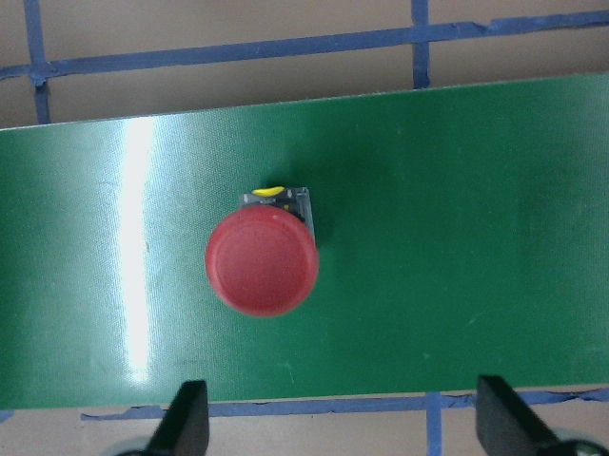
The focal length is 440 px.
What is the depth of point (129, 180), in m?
0.22
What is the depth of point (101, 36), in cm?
27.9
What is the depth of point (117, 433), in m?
0.32
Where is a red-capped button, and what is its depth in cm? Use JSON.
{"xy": [261, 256], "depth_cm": 17.4}
